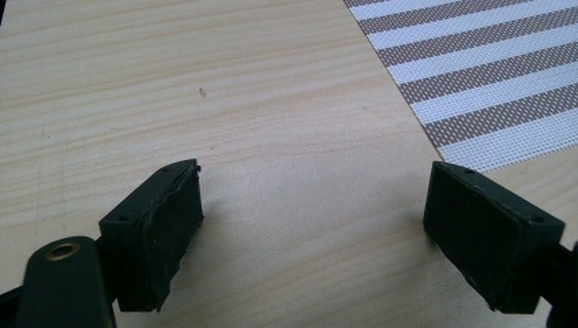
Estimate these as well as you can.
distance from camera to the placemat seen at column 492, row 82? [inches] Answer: From the lens, the placemat seen at column 492, row 82 is about 5.3in away.
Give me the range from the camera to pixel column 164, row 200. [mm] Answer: In camera coordinates, pixel column 164, row 200 has a depth of 70mm.
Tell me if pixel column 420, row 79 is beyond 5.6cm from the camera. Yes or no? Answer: yes
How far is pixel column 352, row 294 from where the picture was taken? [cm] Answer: Pixel column 352, row 294 has a depth from the camera of 9.2cm.
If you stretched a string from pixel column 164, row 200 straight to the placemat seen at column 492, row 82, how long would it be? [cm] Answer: A straight line from pixel column 164, row 200 to the placemat seen at column 492, row 82 would be 14.5cm long.
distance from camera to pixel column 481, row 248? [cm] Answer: The estimated depth of pixel column 481, row 248 from the camera is 6.7cm.
